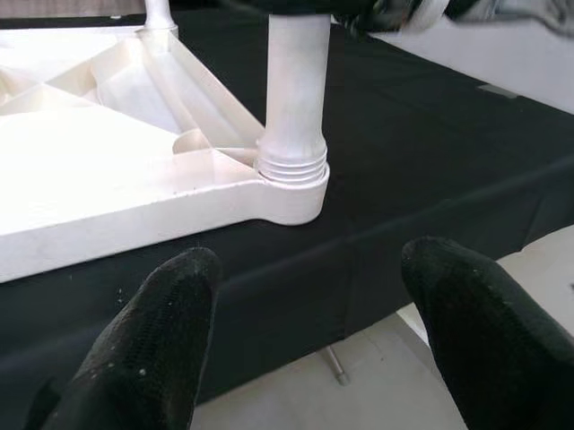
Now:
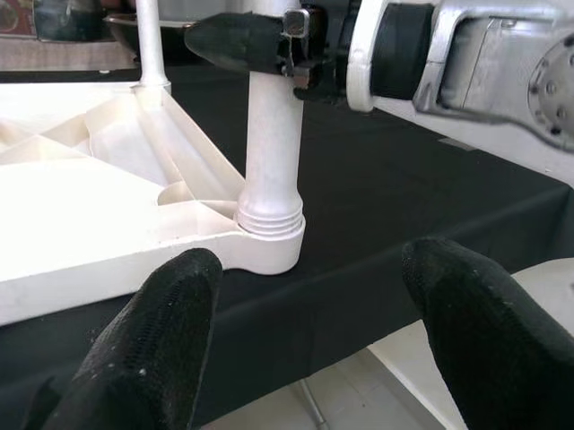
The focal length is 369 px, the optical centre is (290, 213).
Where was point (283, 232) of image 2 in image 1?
[307, 179]
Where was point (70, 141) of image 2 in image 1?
[77, 90]
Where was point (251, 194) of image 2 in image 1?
[272, 139]
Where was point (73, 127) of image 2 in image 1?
[80, 76]
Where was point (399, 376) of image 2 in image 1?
[420, 333]
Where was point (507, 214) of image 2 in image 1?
[554, 166]
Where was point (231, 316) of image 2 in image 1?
[252, 272]
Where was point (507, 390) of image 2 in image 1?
on the gripper
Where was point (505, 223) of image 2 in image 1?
[551, 176]
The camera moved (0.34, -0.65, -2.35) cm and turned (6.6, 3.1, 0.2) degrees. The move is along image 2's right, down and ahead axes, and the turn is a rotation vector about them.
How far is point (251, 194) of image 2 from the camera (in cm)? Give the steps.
Match in image 1: (272, 139)
Lens distortion: small
Corrected for the turn = (272, 139) rotated by (-6.6, -3.1, -0.2) degrees = (252, 182)
Disparity in y = 182 - 194 = -12 px
Pixels from centre = 182 - 213 = -31 px
Depth = (focal length * move down - pixels from centre * move ahead) / disparity = (369 * (-0.65) - (-31) * (-2.35)) / (-12) = (-239.85 - 72.85) / (-12) = -312.7 / (-12) = 26.1 cm
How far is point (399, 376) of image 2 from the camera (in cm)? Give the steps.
Match in image 1: (420, 333)
Lens distortion: small
Corrected for the turn = (420, 333) rotated by (-6.6, -3.1, -0.2) degrees = (404, 379)
Disparity in x = 404 - 399 = 5 px, too small to triangulate
Estimated depth ≈ 84.6 cm
